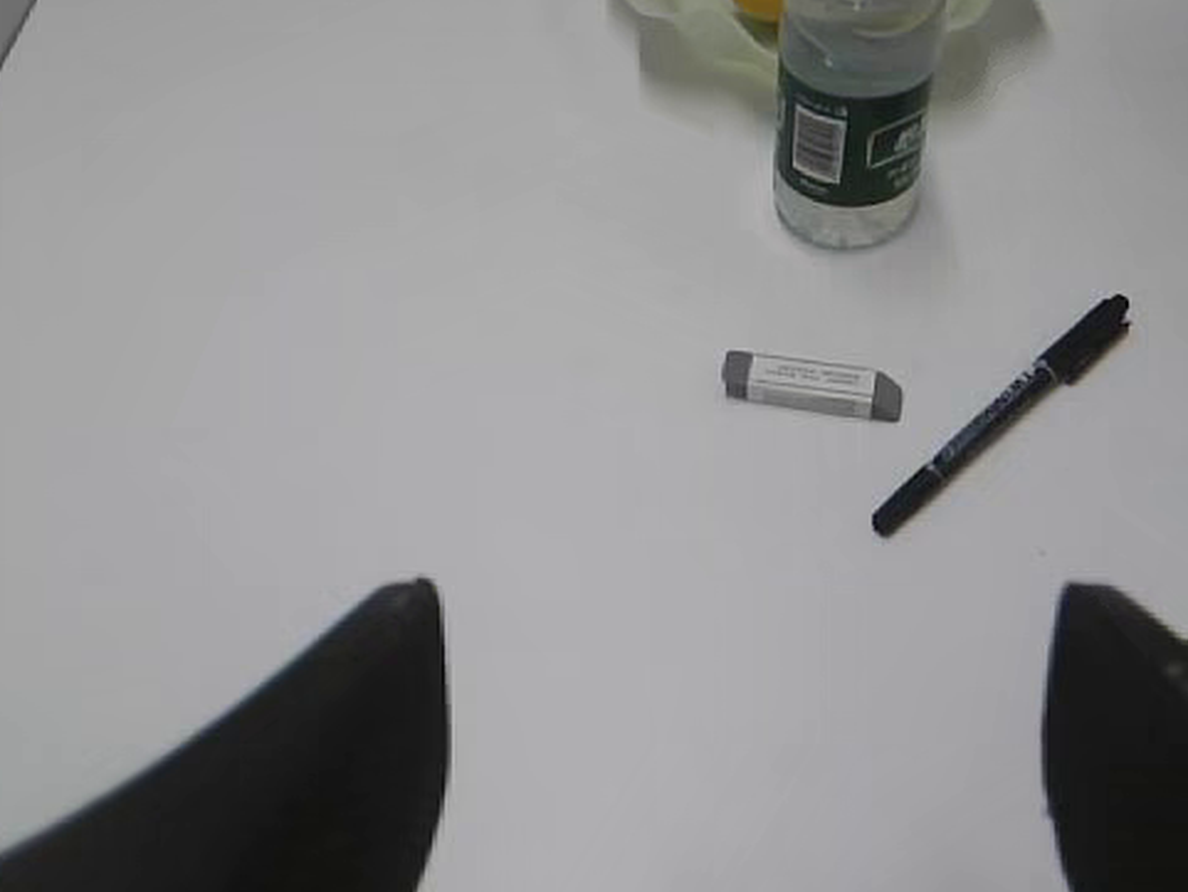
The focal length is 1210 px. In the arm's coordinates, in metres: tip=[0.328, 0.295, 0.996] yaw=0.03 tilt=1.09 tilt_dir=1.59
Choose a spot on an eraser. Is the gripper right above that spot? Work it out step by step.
Eraser: at (838, 389)
Going straight down, the gripper lands: below the image
Offset right in the image ≈ 0.043 m
Offset up in the image ≈ 0.221 m
Image right, in the arm's axes = (cos(yaw), sin(yaw)) = (cos(0.03), sin(0.03)) = (1.000, 0.030)
Image up, in the arm's axes = (-sin(yaw), cos(yaw)) = (-0.030, 1.000)
Move = offset right × image right + offset up × image up = 0.043 × (1.000, 0.030) + 0.221 × (-0.030, 1.000) = (0.036, 0.222) m
Goal = tip + move = (0.328, 0.295) + (0.036, 0.222) = (0.364, 0.517) m
Length of the move = √(0.036² + 0.222²) = 0.225 m
Lined up (within 0.02 m)? 0.225 ≥ 0.02, so no
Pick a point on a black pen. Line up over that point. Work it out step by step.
Black pen: at (1063, 364)
Going straight down, the gripper lands: below the image
Offset right in the image ≈ 0.125 m
Offset up in the image ≈ 0.232 m
Image right, in the arm's axes = (cos(yaw), sin(yaw)) = (cos(0.03), sin(0.03)) = (1.000, 0.030)
Image up, in the arm's axes = (-sin(yaw), cos(yaw)) = (-0.030, 1.000)
Move = offset right × image right + offset up × image up = 0.125 × (1.000, 0.030) + 0.232 × (-0.030, 1.000) = (0.118, 0.236) m
Goal = tip + move = (0.328, 0.295) + (0.118, 0.236) = (0.446, 0.531) m
Length of the move = √(0.118² + 0.236²) = 0.264 m
Lined up before the move (within 0.02 m)? 0.264 ≥ 0.02, so no
